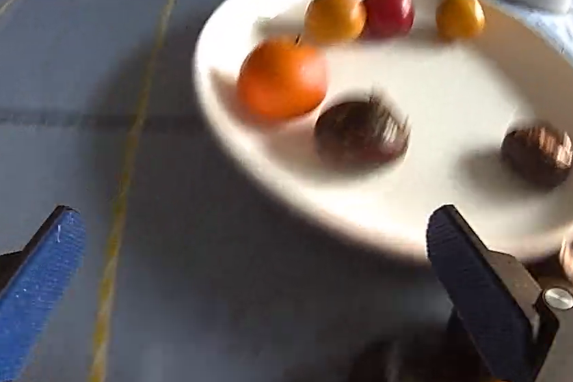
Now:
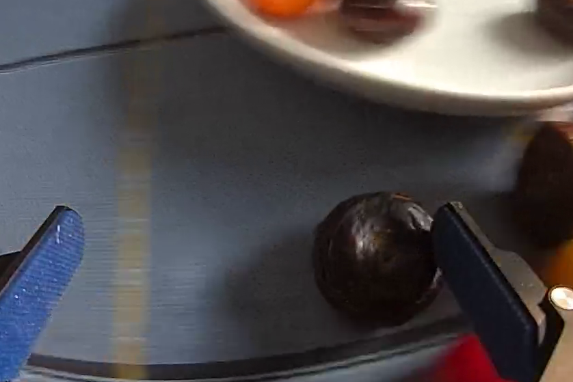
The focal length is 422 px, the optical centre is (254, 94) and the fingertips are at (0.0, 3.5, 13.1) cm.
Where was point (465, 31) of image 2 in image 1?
[437, 166]
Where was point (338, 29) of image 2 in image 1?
[312, 149]
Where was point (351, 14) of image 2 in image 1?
[327, 138]
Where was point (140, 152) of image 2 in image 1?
[112, 238]
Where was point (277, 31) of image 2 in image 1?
[251, 143]
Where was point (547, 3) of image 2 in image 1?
[521, 146]
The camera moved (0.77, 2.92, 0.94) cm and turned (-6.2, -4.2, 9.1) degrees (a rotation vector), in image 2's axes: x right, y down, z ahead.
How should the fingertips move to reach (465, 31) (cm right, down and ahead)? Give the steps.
Match in image 1: (437, 166)
Lens distortion: too large to triangulate
Estimated depth ~ 18.5 cm
Right of the camera ~ 10.2 cm
Down from the camera ~ -3.1 cm
Offset = (right, down, depth) - fingertips = (10.2, -3.1, 18.5) - (0.0, 3.5, 13.1) = (10.2, -6.6, 5.4) cm
Between the fingers? no
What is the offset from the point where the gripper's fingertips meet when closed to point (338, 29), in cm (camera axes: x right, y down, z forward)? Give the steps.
Match in image 1: (312, 149)
Lens distortion: small
Corrected for the turn = (312, 149) rotated by (6.2, 4.2, -9.1) degrees = (348, 91)
Disparity in y = 91 - 29 = 62 px
Pixels from centre = 91 - 94 = -3 px
Depth = (focal length * move down - pixels from centre * move ahead) / disparity = (422 * 2.92 - (-3) * 0.94) / 62 = (1232.24 - (-2.82)) / 62 = 1235.06 / 62 = 19.9 cm
Right of the camera = (x - centre x) * depth / focal length = (338 - 254) * 19.9 / 422 = 4.0 cm
Down from the camera = (y - centre y) * depth / focal length = (29 - 94) * 19.9 / 422 = -3.1 cm
Offset = (right, down, depth) - fingertips = (4.0, -3.1, 19.9) - (0.0, 3.5, 13.1) = (4.0, -6.6, 6.8) cm
Between the fingers? no
